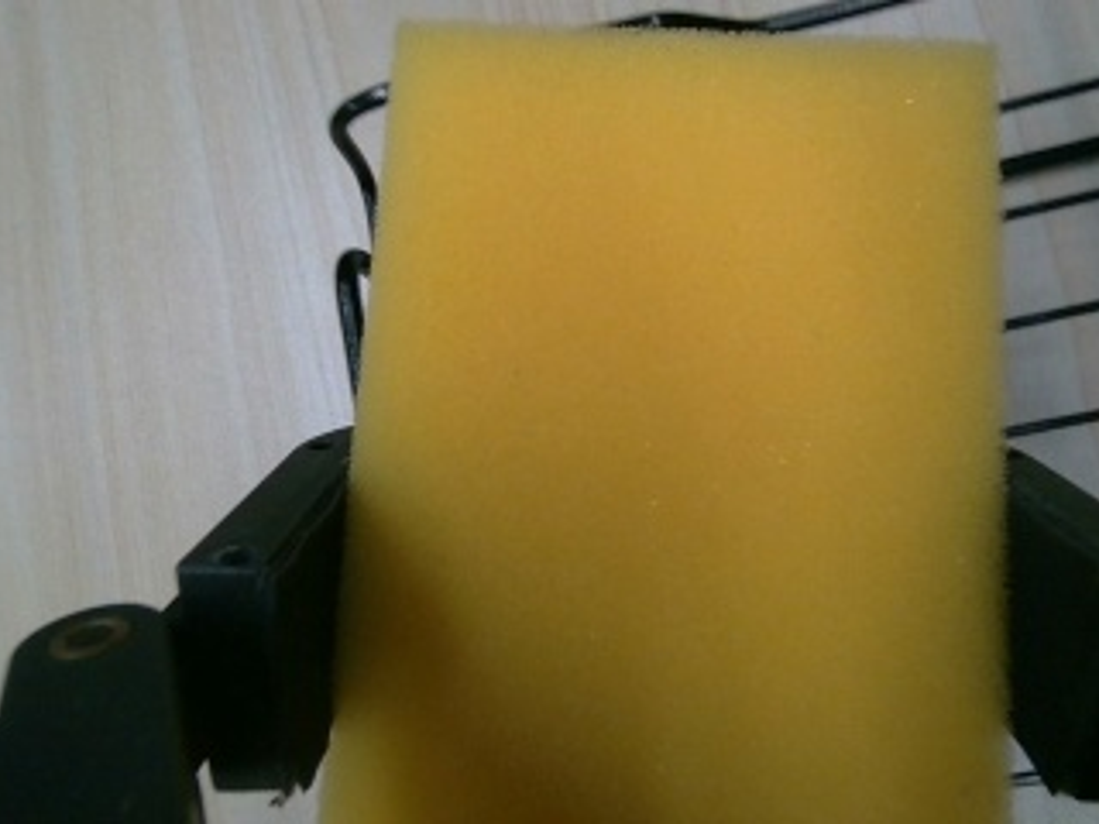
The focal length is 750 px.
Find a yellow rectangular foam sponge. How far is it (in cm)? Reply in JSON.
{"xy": [671, 595], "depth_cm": 7.2}
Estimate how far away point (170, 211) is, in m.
0.187
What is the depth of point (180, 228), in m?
0.187
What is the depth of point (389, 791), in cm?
7.2
